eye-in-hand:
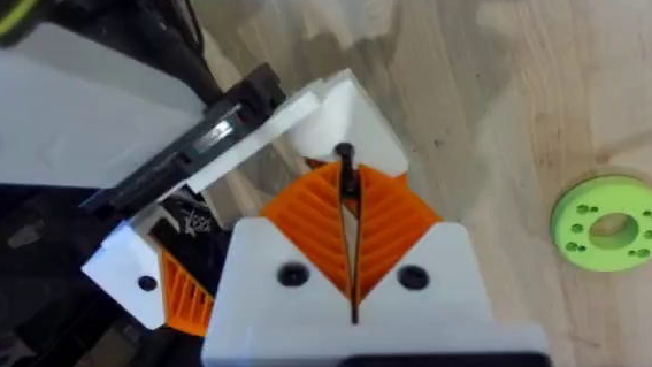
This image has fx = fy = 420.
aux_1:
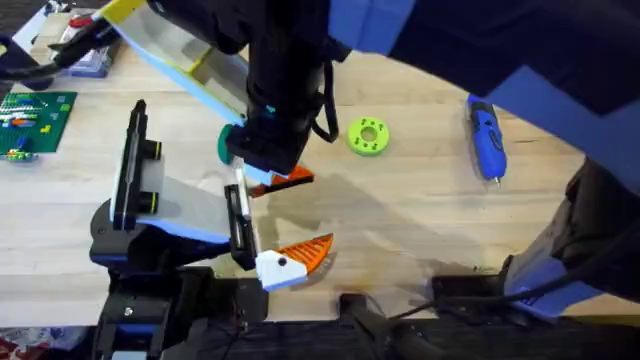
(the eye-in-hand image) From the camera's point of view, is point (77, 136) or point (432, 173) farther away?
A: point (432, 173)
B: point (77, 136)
A: point (432, 173)
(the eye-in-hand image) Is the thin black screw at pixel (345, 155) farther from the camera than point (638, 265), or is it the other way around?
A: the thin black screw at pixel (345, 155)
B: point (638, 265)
B: point (638, 265)
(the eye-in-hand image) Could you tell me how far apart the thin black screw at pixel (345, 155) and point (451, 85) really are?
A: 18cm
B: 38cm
A: 18cm
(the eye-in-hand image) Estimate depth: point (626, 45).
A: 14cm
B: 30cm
B: 30cm
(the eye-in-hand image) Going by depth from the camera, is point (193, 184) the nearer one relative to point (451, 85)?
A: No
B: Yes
B: Yes
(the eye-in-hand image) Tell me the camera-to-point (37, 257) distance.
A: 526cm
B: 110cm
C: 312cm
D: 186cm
B: 110cm
